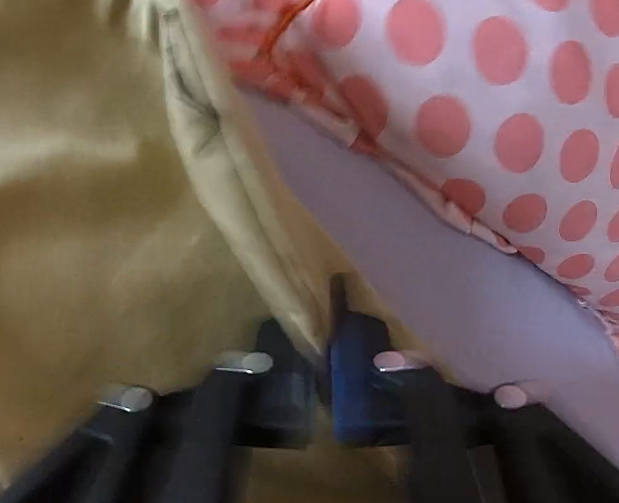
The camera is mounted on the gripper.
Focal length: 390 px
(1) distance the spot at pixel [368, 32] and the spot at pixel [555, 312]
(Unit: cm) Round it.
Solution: approximately 21 cm
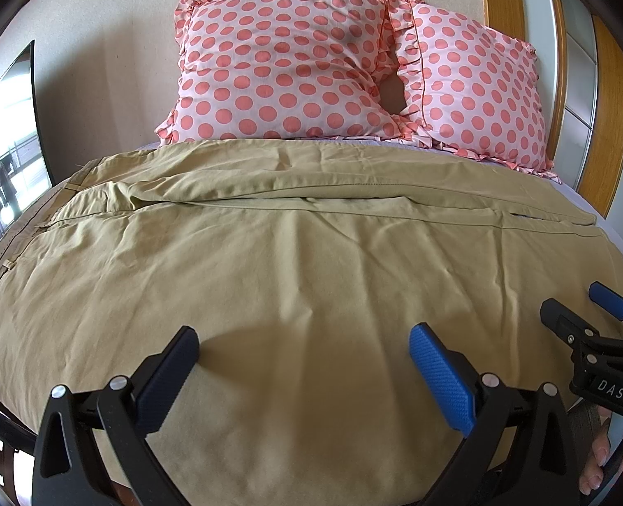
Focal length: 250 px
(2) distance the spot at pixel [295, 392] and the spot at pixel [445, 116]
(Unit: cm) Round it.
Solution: approximately 51 cm
